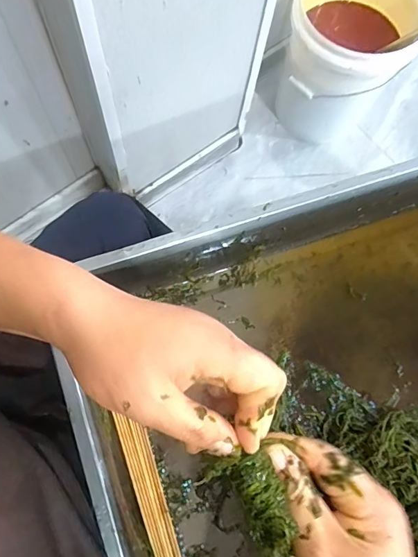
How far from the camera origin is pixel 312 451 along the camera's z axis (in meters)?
0.255

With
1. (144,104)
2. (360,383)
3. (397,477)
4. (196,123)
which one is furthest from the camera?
(196,123)

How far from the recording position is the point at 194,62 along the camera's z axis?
0.831 m

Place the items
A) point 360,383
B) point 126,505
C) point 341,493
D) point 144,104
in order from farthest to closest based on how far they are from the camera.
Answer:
point 144,104, point 360,383, point 126,505, point 341,493

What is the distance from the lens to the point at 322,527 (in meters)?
0.233

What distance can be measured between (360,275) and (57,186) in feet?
2.811

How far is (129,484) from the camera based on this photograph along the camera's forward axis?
0.373 m

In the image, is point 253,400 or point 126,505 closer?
point 253,400

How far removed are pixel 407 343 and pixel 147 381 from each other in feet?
1.113

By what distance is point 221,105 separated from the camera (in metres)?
1.011

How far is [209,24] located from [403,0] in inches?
24.83

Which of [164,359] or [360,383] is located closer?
[164,359]

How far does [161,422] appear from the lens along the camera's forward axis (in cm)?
22.0

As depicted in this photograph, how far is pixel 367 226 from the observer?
0.490 m

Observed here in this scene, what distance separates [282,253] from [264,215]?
0.075 metres

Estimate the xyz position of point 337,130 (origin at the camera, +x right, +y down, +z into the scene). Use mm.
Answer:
(391, -453, 1358)

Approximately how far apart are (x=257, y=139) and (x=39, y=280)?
43.21 inches

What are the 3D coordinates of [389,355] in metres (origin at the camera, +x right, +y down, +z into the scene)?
(0.185, 0.081, 0.449)

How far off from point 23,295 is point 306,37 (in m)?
0.959

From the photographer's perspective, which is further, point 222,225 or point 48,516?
point 222,225

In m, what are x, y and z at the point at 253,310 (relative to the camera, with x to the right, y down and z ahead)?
(0.046, 0.035, 0.447)

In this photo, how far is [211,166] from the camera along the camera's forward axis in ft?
3.914

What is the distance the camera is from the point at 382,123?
1.311m
